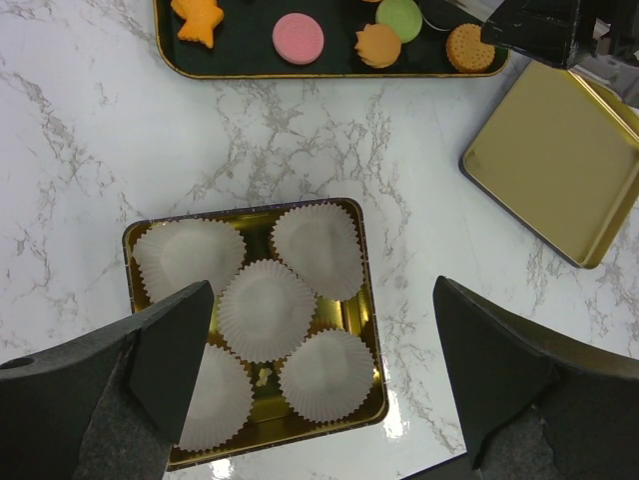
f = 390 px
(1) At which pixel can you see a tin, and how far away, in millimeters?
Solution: column 364, row 301, 310 millimetres
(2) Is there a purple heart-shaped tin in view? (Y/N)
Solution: N.
